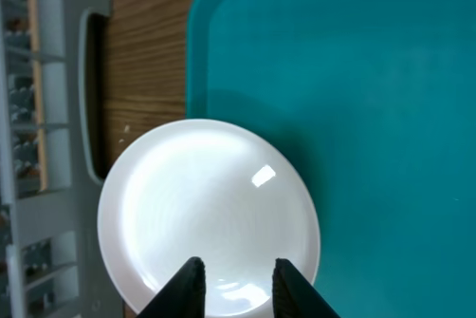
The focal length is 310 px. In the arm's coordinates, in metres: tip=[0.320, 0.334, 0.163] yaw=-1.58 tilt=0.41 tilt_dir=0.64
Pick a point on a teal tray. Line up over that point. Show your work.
Teal tray: pixel (410, 135)
Where the gripper would land: (287, 184)
Error right in the image ≈ 0.091 m
Error up in the image ≈ 0.042 m
Image right, in the arm's axes = (cos(yaw), sin(yaw)) = (cos(-1.58), sin(-1.58)) = (-0.009, -1.000)
Image up, in the arm's axes = (-sin(yaw), cos(yaw)) = (1.000, -0.009)
Move = error right * image right + error up * image up = 0.091 * (-0.009, -1.000) + 0.042 * (1.000, -0.009) = (0.041, -0.091) m
New position = tip + move = (0.320, 0.334) + (0.041, -0.091) = (0.361, 0.243) m
Length of the move = sqrt(0.041^2 + (-0.091)^2) = 0.100 m
Lined up to begin with (within 0.02 m)? 0.100 >= 0.02, so no
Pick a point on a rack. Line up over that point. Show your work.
Rack: pixel (12, 135)
Where the gripper would land: (287, 184)
Error right in the image ≈ -0.180 m
Error up in the image ≈ 0.039 m
Image right, in the arm's axes = (cos(yaw), sin(yaw)) = (cos(-1.58), sin(-1.58)) = (-0.009, -1.000)
Image up, in the arm's axes = (-sin(yaw), cos(yaw)) = (1.000, -0.009)
Move = error right * image right + error up * image up = -0.180 * (-0.009, -1.000) + 0.039 * (1.000, -0.009) = (0.041, 0.180) m
New position = tip + move = (0.320, 0.334) + (0.041, 0.180) = (0.361, 0.514) m
Length of the move = sqrt(0.041^2 + 0.180^2) = 0.185 m
Lined up to begin with (within 0.02 m)? 0.185 >= 0.02, so no
